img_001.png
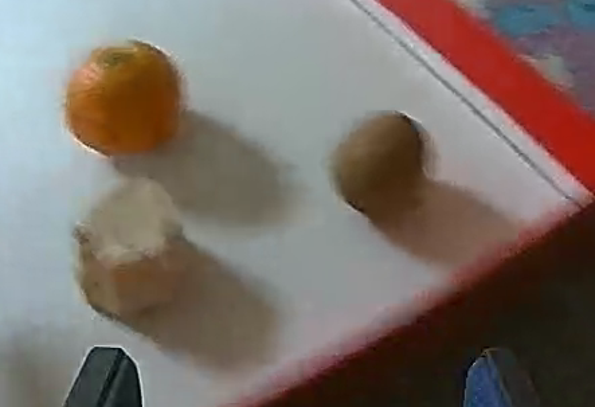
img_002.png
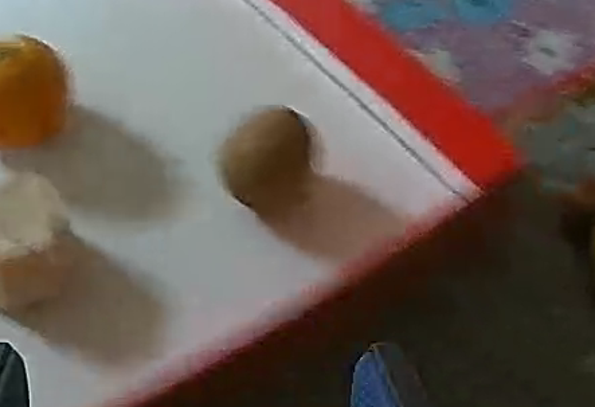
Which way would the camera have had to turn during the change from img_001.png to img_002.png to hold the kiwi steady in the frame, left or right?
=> left
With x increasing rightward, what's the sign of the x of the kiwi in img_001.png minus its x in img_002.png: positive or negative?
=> positive
